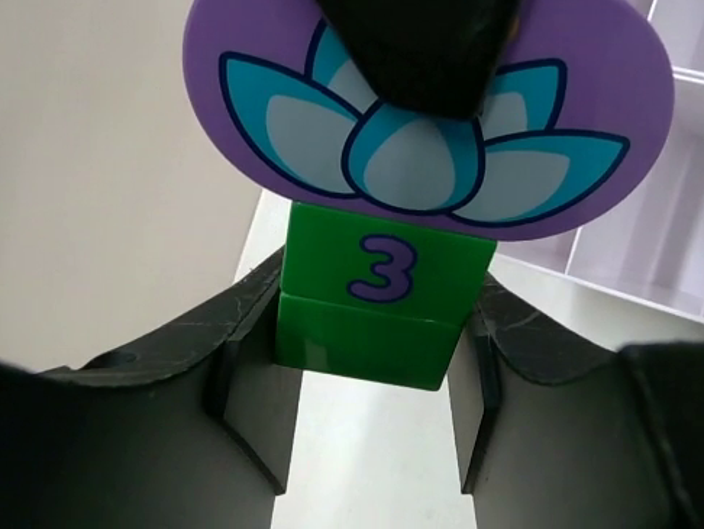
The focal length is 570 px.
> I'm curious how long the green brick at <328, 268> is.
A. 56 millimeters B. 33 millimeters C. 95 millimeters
B
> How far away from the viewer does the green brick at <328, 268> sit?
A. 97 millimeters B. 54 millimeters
A
